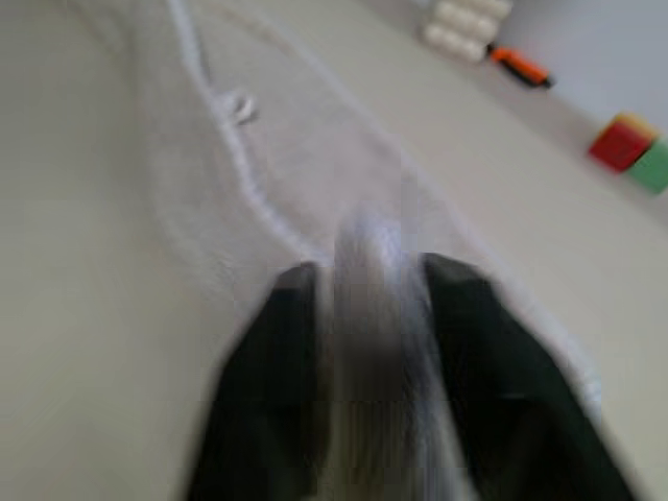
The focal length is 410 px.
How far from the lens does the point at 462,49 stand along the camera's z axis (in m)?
0.528

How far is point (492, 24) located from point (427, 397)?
0.567 metres

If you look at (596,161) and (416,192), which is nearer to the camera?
(416,192)

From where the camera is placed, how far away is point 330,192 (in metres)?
0.218

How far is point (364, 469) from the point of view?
0.231 feet

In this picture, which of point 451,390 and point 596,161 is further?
point 596,161

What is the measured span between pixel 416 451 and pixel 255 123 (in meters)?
0.216

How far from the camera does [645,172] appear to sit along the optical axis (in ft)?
1.395

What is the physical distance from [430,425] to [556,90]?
0.649 metres

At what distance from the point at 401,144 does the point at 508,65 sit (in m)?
0.385

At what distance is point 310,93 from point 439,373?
270 mm

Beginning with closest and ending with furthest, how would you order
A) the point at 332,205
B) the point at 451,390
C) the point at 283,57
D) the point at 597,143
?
the point at 451,390, the point at 332,205, the point at 283,57, the point at 597,143

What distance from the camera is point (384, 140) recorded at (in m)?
0.295

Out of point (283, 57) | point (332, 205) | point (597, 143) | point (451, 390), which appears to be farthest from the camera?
point (597, 143)

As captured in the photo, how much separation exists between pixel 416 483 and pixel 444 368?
1.9 cm

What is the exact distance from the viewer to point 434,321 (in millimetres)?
72

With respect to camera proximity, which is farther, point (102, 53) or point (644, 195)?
point (644, 195)

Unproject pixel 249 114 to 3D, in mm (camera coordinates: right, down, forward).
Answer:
(-49, -82, 250)

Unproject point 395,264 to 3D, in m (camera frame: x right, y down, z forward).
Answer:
(0.013, 0.003, 0.086)

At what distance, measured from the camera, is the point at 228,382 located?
0.064m

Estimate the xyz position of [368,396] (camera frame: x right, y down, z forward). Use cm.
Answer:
(0.7, 2.6, 7.4)

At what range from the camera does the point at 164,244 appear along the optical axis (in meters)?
0.160

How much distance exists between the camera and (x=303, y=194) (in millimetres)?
208
